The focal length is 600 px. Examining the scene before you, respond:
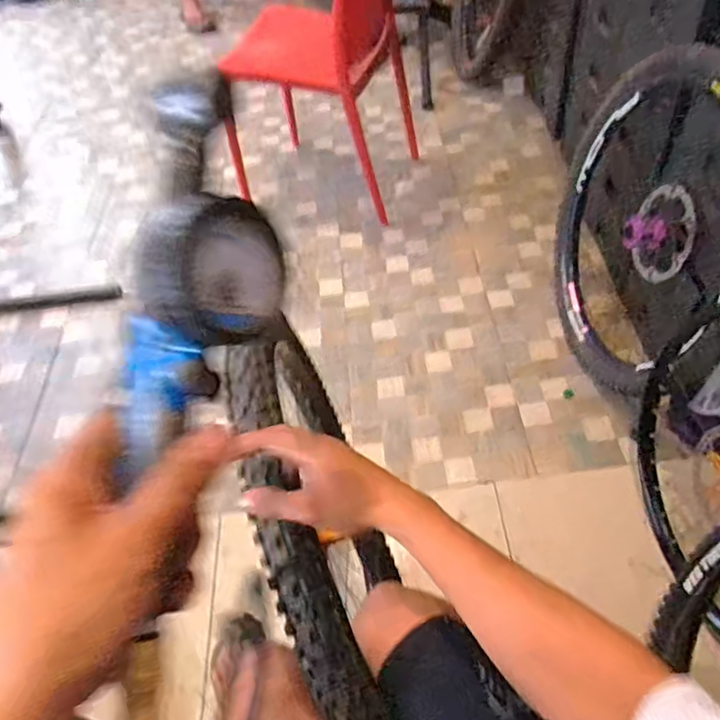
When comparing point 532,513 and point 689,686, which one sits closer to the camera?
point 689,686

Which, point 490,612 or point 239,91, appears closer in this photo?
point 490,612

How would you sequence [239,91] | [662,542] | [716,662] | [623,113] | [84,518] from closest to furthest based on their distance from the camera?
1. [84,518]
2. [716,662]
3. [662,542]
4. [623,113]
5. [239,91]

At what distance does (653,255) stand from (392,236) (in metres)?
0.845

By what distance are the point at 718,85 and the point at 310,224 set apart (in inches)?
49.13

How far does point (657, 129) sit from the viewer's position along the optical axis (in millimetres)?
1258

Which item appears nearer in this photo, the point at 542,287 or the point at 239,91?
the point at 542,287

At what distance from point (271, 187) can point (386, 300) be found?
2.389 feet

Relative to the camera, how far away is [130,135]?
8.351 feet

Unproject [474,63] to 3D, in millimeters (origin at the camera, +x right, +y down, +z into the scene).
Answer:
(483, -1210, 2522)

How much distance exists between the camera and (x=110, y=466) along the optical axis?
27.3 cm

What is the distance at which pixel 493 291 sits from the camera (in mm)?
1703

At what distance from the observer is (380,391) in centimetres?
151.8

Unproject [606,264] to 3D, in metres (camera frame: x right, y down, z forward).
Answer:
(0.724, -0.276, 1.728)

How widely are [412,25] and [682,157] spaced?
1668mm

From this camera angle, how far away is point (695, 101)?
3.676ft

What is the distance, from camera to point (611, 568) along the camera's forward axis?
1190 mm

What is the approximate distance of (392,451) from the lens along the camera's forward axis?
1397mm

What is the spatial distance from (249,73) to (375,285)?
1020 mm

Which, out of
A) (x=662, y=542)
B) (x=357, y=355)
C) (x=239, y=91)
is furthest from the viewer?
(x=239, y=91)

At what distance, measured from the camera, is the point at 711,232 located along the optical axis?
1146mm

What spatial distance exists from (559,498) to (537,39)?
5.783 feet

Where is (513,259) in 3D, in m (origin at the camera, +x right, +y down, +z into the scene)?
(0.464, -0.298, 1.791)
